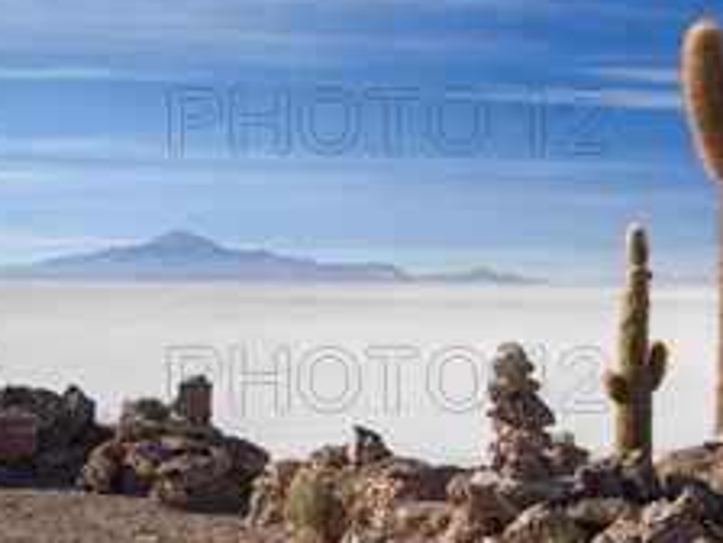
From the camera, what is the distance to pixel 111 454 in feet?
53.2

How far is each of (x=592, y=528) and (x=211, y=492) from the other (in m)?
5.77

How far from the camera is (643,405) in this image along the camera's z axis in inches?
661

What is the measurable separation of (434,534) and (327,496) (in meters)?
1.74

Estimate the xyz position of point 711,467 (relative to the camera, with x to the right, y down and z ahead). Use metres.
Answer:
(2.84, 1.58, 11.57)

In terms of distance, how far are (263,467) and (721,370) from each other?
550 cm

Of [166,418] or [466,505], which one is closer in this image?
[466,505]

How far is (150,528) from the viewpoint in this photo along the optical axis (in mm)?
14064

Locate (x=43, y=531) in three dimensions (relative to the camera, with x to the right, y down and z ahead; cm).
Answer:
(-292, 240, 1380)

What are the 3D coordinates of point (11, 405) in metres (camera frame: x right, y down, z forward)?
(-4.17, 1.60, 17.83)

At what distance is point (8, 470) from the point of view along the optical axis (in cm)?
1690

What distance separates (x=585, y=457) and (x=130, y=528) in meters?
4.47

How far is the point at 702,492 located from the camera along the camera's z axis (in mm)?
10451

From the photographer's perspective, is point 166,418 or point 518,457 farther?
point 166,418

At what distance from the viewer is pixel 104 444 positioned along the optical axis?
1660cm

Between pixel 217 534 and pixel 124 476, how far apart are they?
2.60 m

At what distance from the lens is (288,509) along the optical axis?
44.4ft

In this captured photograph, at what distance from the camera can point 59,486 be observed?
54.0 feet

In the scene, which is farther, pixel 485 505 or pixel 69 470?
pixel 69 470

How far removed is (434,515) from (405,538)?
0.98ft

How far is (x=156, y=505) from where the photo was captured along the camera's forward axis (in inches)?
598
